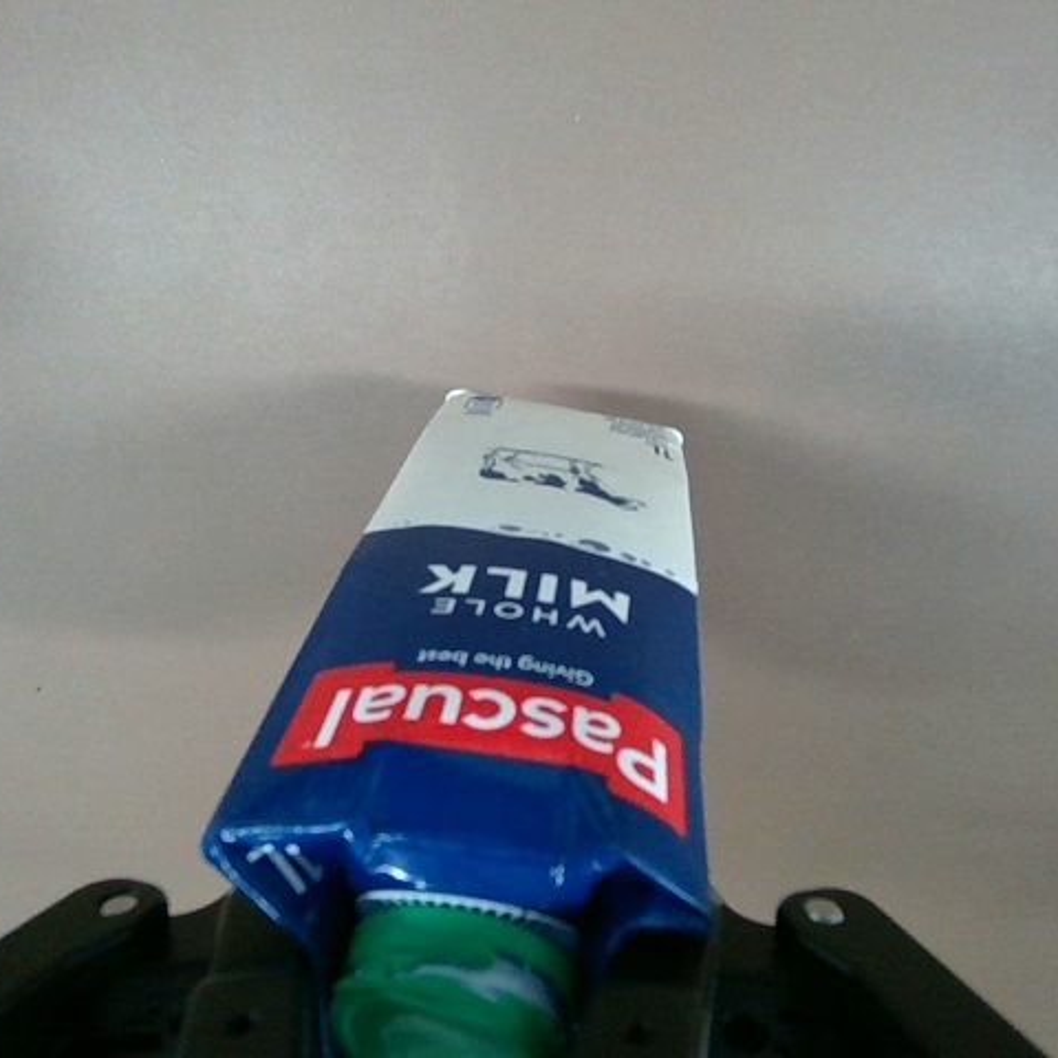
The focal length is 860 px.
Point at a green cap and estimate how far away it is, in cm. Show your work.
Location: (439, 981)
Endpoints: (338, 981), (574, 981)
Span in the image = 574 - 338 = 236 px
Actual span: about 3.0 cm
Depth = focal length * actual span / span in the image = 860 * 3.0 / 236 = 10.9 cm
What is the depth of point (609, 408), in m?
0.354
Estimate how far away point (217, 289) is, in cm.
34.2
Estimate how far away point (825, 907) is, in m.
0.114
